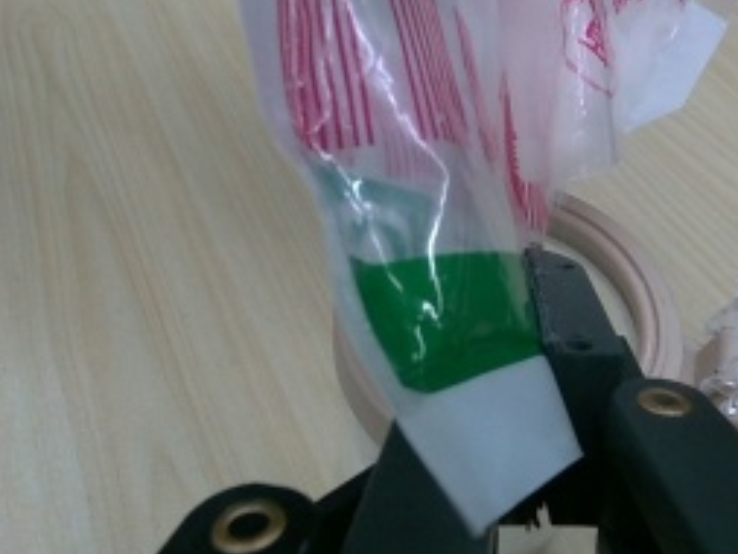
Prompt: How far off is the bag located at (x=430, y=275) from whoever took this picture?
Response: About 70 millimeters.

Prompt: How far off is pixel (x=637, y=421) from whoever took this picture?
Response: About 68 millimeters.

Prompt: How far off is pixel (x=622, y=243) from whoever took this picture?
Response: About 151 millimeters.

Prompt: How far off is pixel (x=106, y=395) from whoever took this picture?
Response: About 226 millimeters.

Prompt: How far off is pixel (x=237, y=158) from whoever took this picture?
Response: About 295 millimeters.

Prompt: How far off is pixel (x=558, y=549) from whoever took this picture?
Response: About 196 millimeters.

